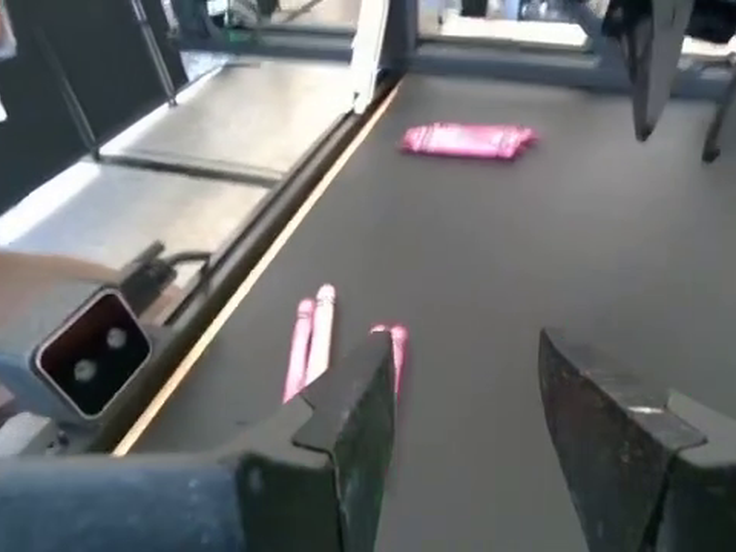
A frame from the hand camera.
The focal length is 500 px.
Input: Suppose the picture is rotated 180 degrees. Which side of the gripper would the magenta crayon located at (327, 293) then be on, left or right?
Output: Right
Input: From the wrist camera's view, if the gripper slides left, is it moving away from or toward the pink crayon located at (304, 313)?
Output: Toward
